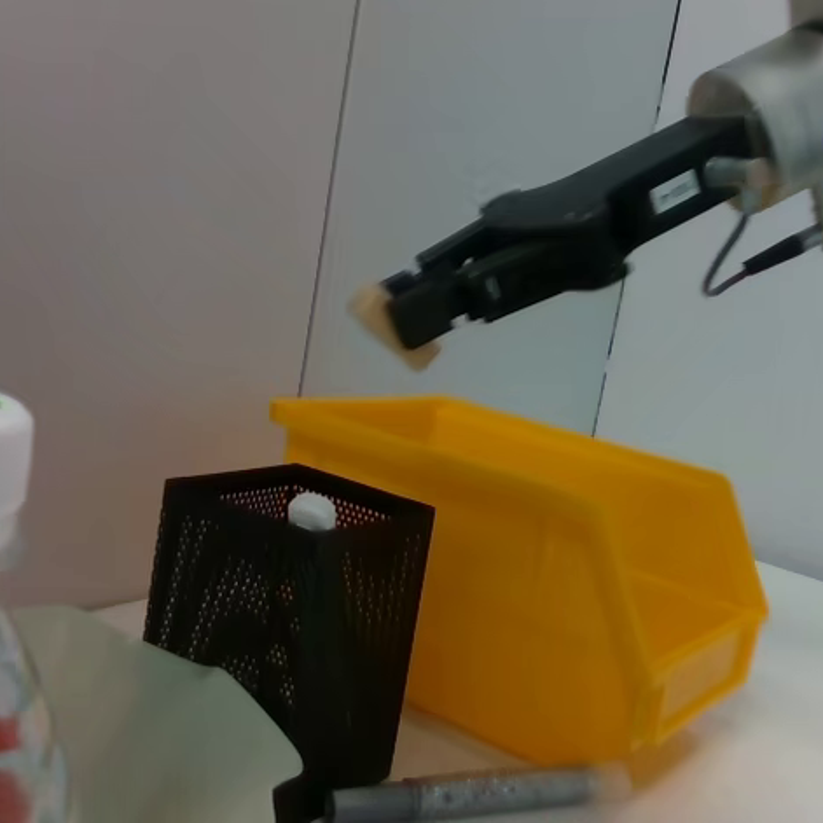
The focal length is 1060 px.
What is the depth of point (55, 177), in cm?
46.3
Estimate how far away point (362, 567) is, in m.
0.370
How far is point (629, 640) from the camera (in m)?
0.417
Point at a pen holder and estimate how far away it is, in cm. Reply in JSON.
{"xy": [294, 608], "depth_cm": 35.2}
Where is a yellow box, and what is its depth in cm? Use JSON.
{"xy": [593, 608], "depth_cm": 42.5}
